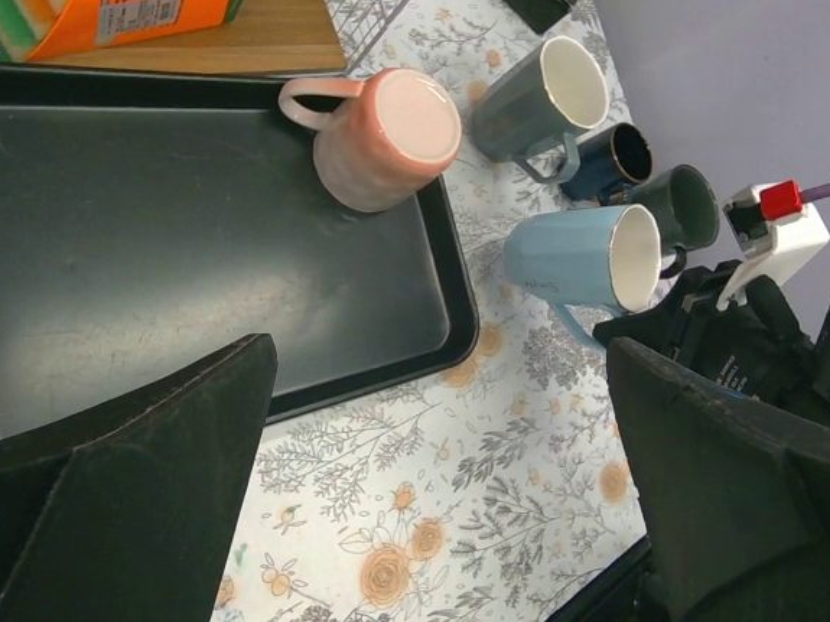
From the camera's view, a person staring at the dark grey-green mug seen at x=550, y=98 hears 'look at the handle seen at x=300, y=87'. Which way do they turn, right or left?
left
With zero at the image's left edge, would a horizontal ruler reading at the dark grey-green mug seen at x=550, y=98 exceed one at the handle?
yes
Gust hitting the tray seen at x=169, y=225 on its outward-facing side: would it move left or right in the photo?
right
